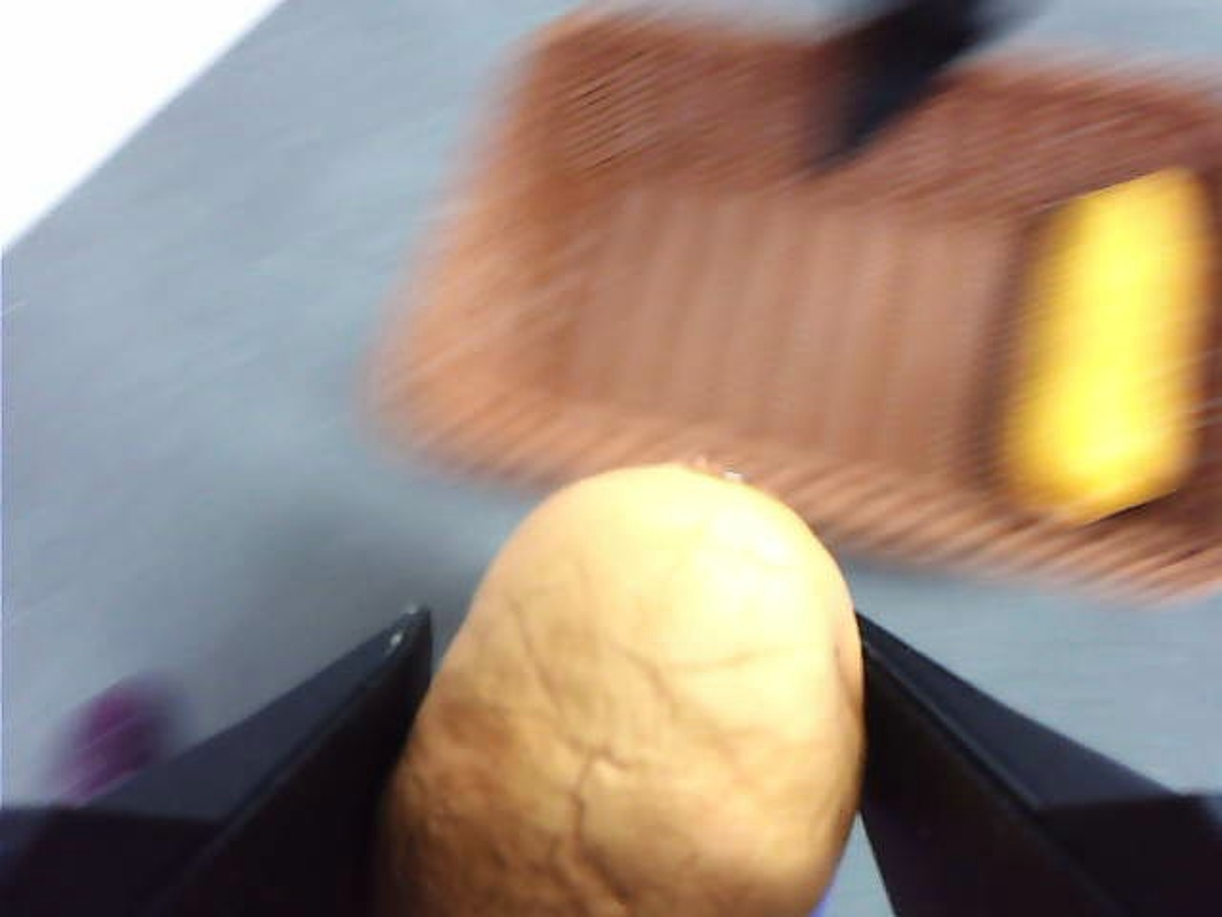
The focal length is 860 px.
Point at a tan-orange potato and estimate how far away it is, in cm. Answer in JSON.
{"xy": [640, 698], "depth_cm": 8.7}
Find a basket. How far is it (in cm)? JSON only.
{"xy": [764, 308], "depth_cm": 38.9}
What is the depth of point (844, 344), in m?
0.376
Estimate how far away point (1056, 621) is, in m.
0.383
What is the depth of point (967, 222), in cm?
39.2
